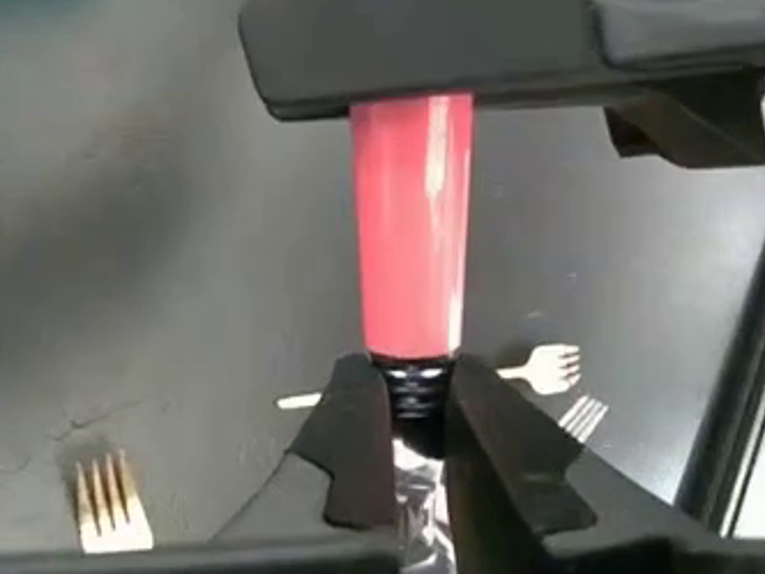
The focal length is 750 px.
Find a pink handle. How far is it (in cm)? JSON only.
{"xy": [411, 132], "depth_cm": 9.3}
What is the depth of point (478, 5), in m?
0.077
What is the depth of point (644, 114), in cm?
11.9
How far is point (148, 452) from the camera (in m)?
0.287
